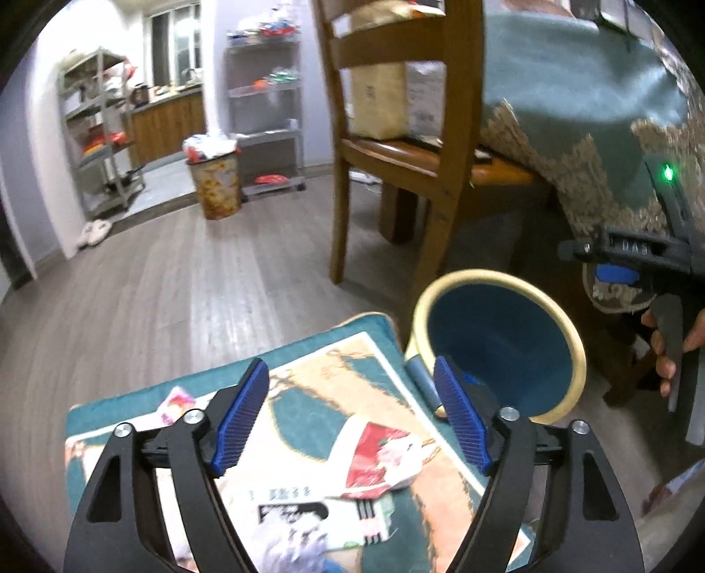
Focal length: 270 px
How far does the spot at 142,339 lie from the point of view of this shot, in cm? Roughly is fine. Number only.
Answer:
58
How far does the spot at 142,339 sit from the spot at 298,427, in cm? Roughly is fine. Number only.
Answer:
63
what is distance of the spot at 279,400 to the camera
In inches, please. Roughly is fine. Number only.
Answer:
11
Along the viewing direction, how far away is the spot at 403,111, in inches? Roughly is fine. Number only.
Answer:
16
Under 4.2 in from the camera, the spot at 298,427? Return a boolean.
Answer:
false
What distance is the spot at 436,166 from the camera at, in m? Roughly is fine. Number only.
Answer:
0.35
